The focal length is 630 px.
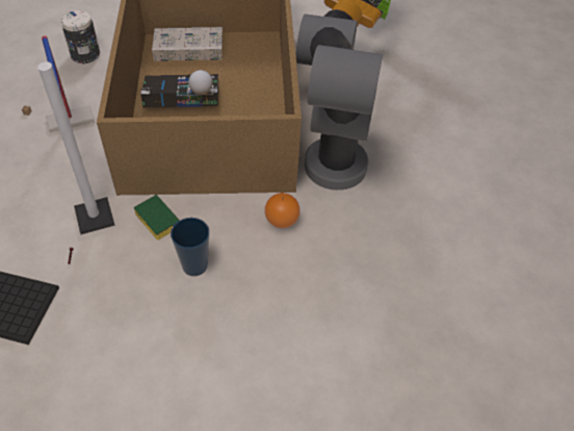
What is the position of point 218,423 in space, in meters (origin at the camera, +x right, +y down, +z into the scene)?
(-0.118, 0.356, 1.068)

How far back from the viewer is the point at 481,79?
5.428 feet

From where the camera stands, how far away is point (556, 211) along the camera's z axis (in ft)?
4.552

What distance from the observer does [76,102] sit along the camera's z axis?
1558 mm

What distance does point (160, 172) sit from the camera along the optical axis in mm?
1322

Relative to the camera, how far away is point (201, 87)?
146.3cm

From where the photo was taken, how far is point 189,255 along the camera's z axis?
1.177m

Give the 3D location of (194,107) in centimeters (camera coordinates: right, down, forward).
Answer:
(-23.1, -26.9, 155.4)

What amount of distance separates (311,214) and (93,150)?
0.542 meters

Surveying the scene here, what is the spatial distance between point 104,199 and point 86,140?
0.698 ft

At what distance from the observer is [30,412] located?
1062mm

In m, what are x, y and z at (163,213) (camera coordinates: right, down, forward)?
(-0.262, -0.003, 1.312)

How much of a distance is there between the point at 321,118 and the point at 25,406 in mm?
775

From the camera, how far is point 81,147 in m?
1.461

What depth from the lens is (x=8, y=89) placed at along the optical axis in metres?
1.582
